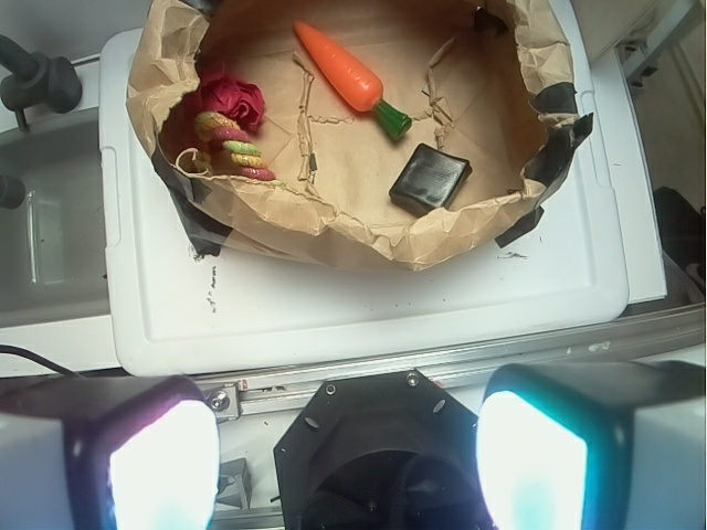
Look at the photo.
[request] The white board at (331,310) is how far from the camera? Give it in cm.
[reply] 28 centimetres
[request] The black box at (431,178) is less than 60 centimetres from camera, true?
[reply] Yes
[request] Could you figure out which of the spot at (486,97) and the spot at (210,183) is farther away?
[reply] The spot at (486,97)
[request] Which one is closer up, the spot at (208,301) or the spot at (62,245)?
[reply] The spot at (208,301)
[request] The spot at (266,105) is how far from the camera? Give it in cm.
[reply] 29 centimetres
[request] Give the depth of the spot at (251,446) relative to the camera. Give it in cm.
[reply] 28 centimetres
